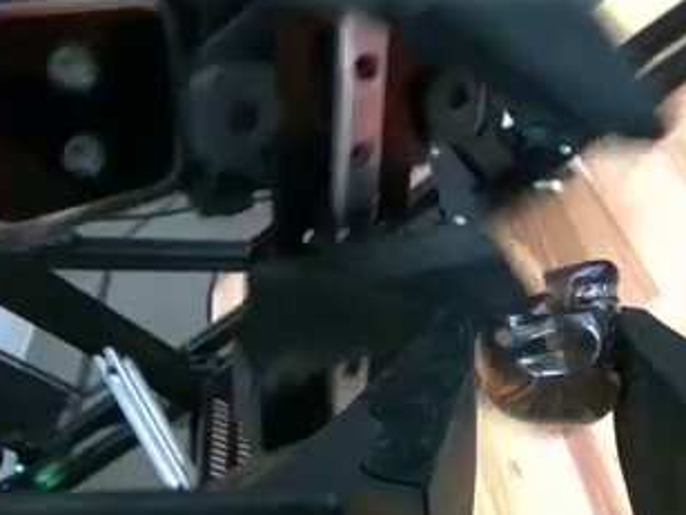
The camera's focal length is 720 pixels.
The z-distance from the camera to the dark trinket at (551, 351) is 9 cm.
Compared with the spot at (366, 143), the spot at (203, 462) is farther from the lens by 48 cm.
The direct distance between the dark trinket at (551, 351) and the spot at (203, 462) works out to 58 cm.
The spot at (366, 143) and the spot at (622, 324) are 8 cm apart.
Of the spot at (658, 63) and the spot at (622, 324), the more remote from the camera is the spot at (658, 63).
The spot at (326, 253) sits 16 cm from the camera.
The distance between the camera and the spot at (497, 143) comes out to 59 cm.
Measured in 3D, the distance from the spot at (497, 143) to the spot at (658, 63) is 15 cm.
